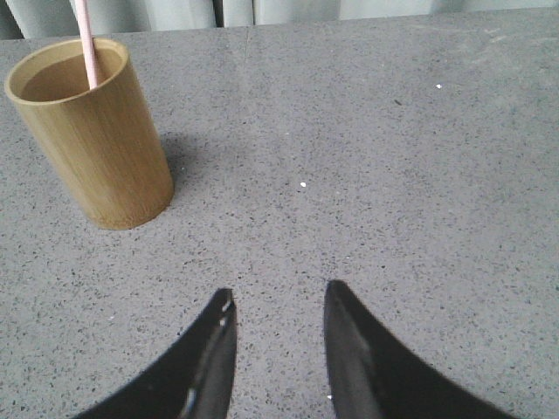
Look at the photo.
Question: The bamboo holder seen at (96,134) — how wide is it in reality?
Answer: 8 cm

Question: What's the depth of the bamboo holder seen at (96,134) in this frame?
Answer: 28 cm

